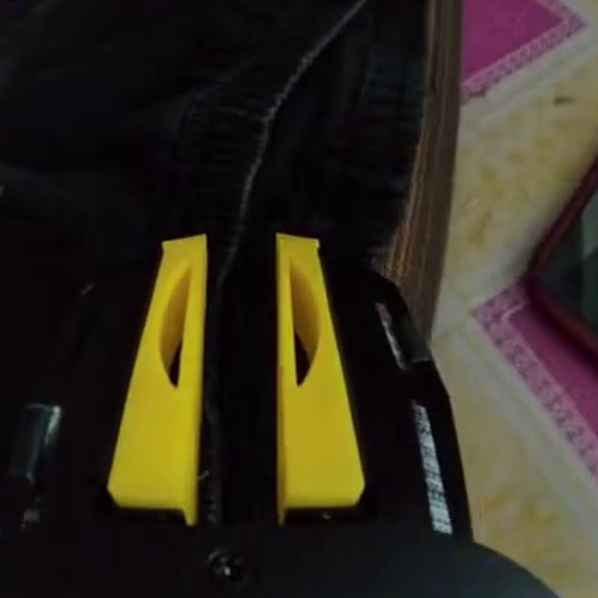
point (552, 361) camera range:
23 centimetres
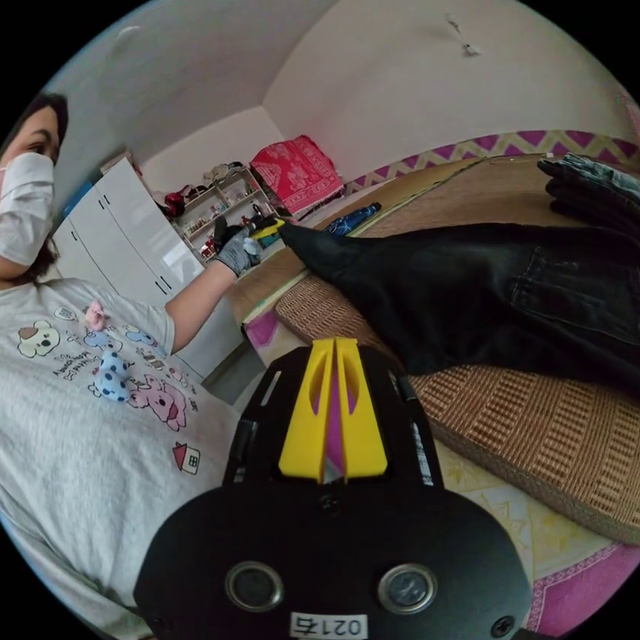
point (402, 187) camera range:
140 centimetres
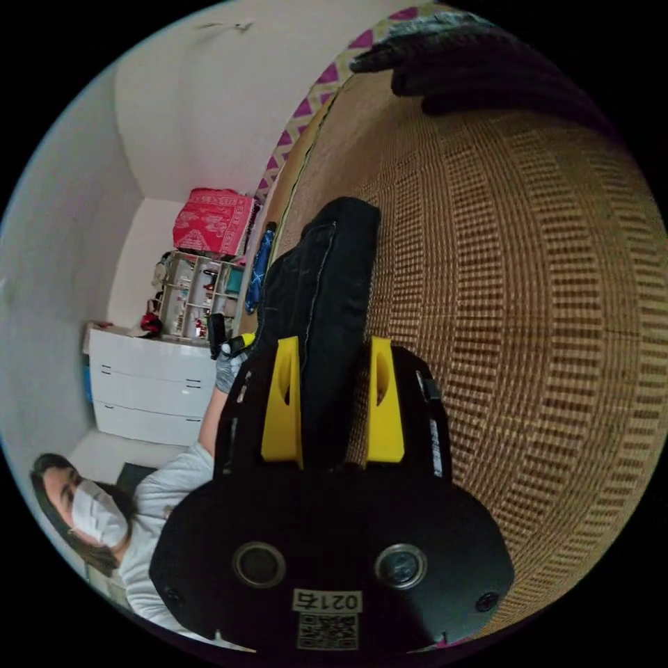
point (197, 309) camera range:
274 centimetres
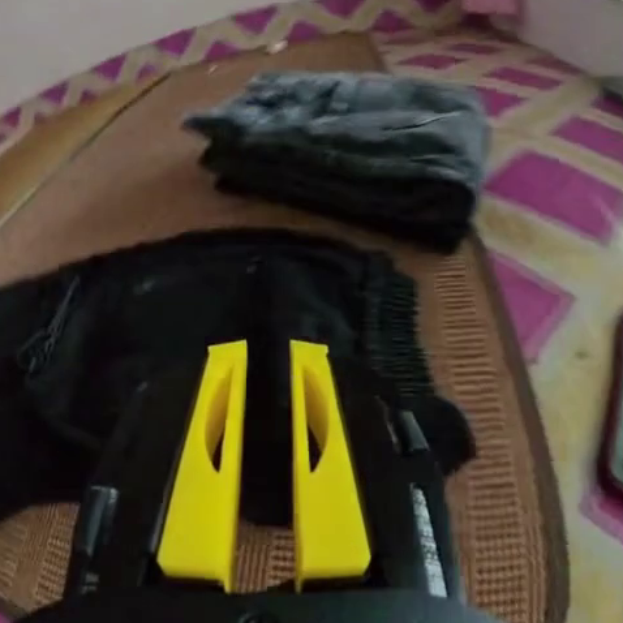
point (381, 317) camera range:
34 centimetres
